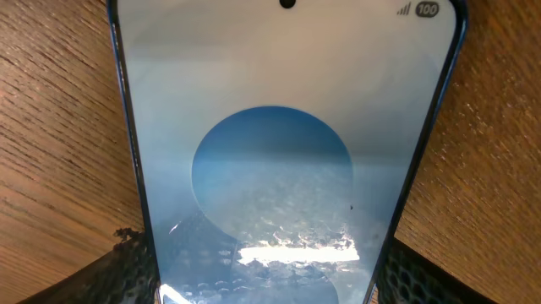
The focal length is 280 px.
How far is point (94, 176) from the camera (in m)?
0.086
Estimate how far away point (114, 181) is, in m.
0.087
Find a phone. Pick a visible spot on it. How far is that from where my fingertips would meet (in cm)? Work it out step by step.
Where the fingertips would meet: pixel (268, 249), depth ≈ 9.5 cm
Phone: pixel (282, 91), depth ≈ 6.4 cm
Forward = object depth − fingertip depth = 6.4 − 9.5 = -3.1 cm
Right of the fingertips ≈ 0.4 cm
Down from the fingertips ≈ -4.8 cm
Straight-line distance = √(forward² + right² + down²) = √((-3.1)² + 0.4² + (-4.8)²) = 5.7 cm
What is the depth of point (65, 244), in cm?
9.9
